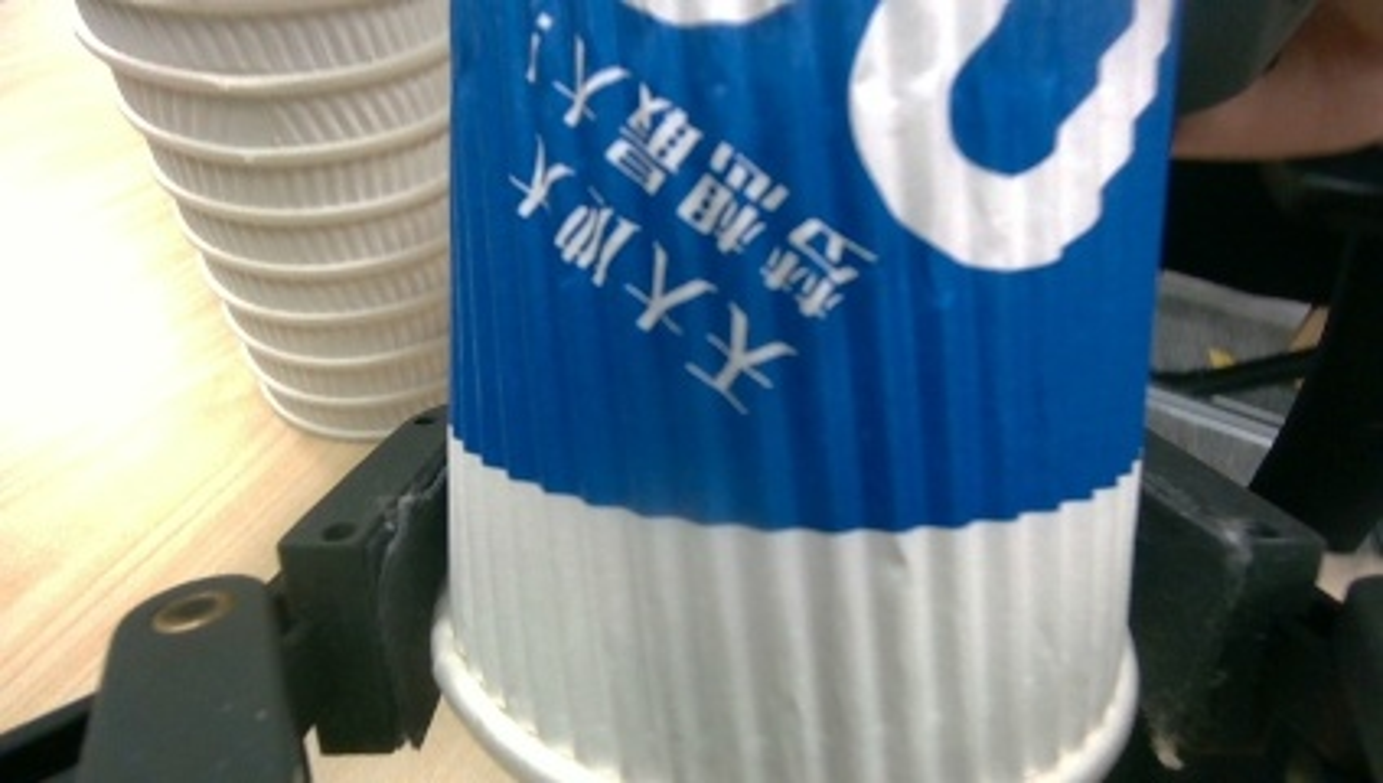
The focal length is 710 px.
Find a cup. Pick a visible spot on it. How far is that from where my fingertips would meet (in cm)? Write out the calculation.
Where the fingertips would meet: at (752, 438), depth ≈ 11.4 cm
Cup: at (800, 327), depth ≈ 4.9 cm
Ahead = object depth − fingertip depth = 4.9 − 11.4 = -6.5 cm
Right of the fingertips ≈ -0.2 cm
Down from the fingertips ≈ -1.2 cm
Straight-line distance = √(ahead² + right² + down²) = √((-6.5)² + (-0.2)² + (-1.2)²) = 6.6 cm
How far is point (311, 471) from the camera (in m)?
0.202
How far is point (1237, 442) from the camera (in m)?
1.130
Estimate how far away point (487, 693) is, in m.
0.066
